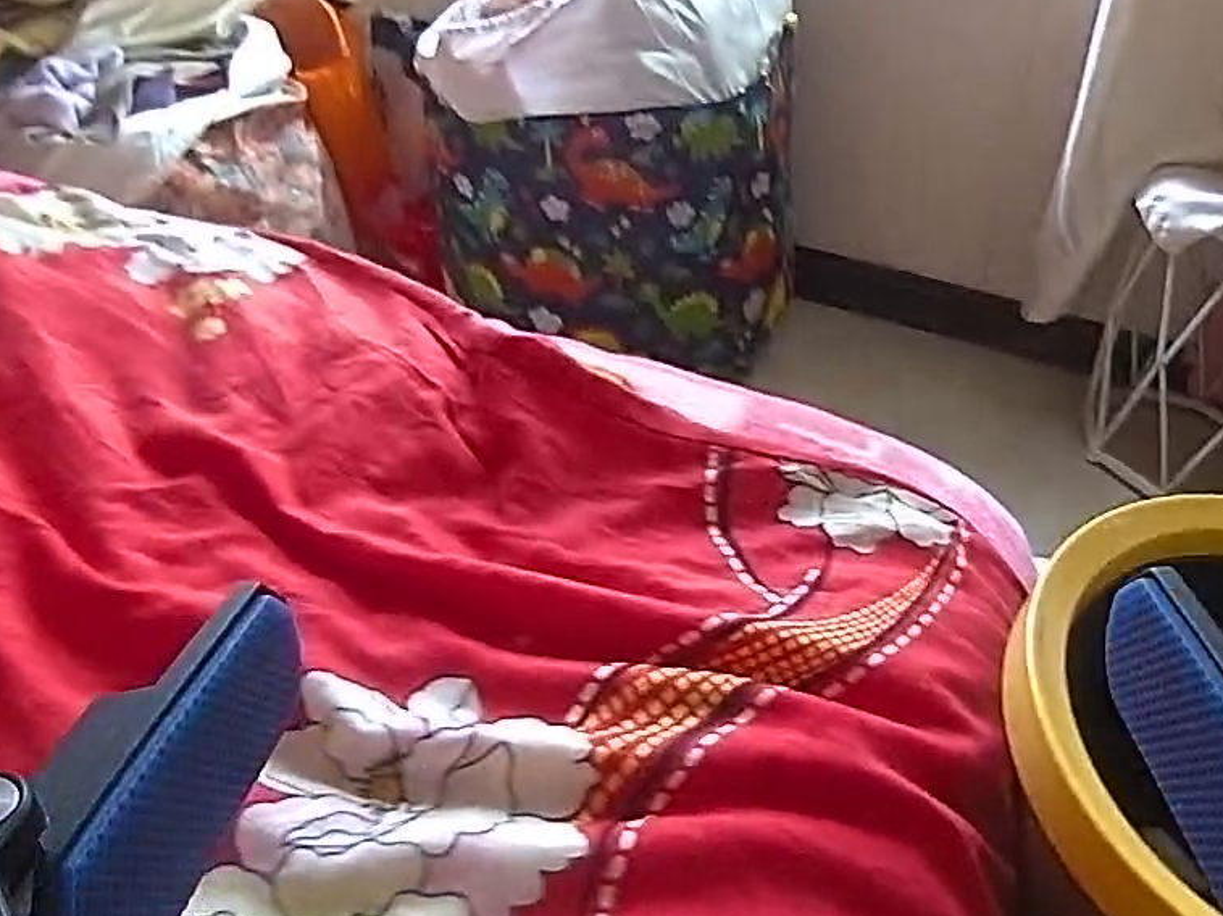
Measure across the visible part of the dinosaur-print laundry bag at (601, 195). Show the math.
Real size: about 50.3 cm
Edge pixels: (434, 195), (789, 195)
Apparent size = 789 - 434 = 355 px
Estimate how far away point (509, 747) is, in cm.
27.0
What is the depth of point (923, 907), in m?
0.26
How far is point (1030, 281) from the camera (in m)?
1.57
